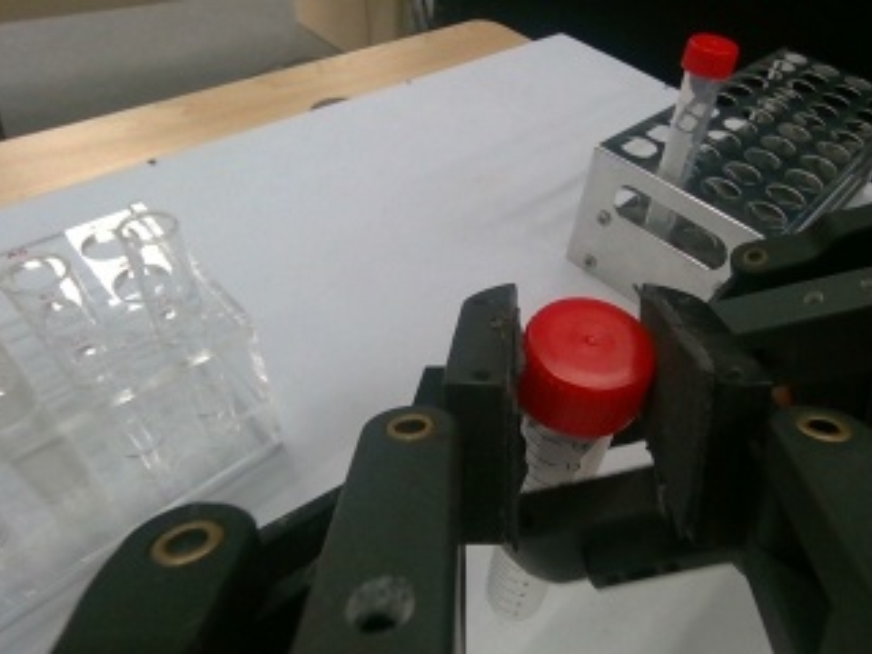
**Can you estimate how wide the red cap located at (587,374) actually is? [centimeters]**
roughly 2.0 cm

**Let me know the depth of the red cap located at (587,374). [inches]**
roughly 3.5 in

